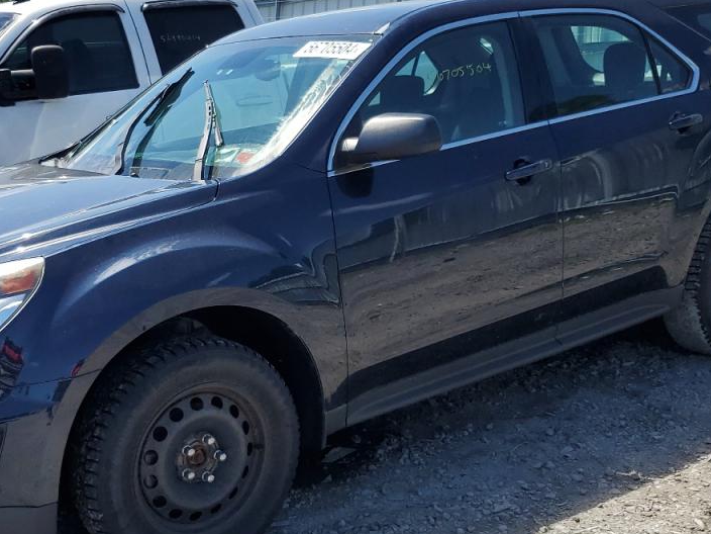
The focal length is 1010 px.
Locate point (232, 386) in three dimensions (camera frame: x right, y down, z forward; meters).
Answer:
(-0.42, 0.41, 3.40)

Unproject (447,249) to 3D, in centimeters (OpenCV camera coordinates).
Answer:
(36, -7, 395)

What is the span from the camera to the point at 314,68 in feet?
13.4

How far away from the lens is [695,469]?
4.14 metres

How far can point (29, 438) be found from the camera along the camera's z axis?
9.97ft

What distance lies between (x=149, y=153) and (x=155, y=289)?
108 centimetres

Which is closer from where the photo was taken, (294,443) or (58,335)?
(58,335)

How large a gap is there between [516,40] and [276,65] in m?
1.05

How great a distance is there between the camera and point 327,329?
363cm

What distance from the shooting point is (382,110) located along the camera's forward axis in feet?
12.9

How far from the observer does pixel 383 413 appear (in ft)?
12.7

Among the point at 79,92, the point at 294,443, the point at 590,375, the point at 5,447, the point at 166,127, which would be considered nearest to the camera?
the point at 5,447

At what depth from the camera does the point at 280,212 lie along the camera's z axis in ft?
11.7

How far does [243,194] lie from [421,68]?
39.8 inches

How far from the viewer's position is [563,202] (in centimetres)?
434

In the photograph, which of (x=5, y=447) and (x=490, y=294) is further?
(x=490, y=294)

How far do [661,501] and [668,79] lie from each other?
6.85 ft

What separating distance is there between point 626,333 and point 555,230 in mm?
1597

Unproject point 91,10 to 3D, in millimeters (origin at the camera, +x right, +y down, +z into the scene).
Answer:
(-1869, -1811, 7050)

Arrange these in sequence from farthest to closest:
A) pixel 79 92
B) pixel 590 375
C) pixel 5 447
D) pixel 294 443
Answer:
pixel 79 92 > pixel 590 375 > pixel 294 443 > pixel 5 447

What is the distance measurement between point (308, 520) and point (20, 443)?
1243 mm

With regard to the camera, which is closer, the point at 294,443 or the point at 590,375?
the point at 294,443

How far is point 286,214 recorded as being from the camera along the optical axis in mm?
3588
